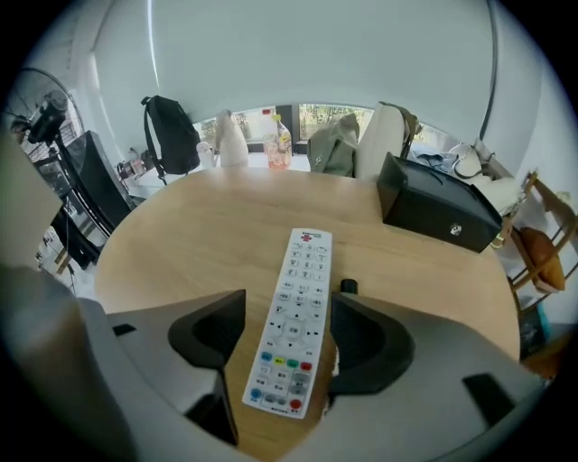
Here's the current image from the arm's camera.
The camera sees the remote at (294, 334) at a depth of 0.097m.
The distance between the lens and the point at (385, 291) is 0.130m.
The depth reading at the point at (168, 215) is 0.261m.
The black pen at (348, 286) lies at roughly 0.128m from the camera.
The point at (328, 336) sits 0.107m from the camera.
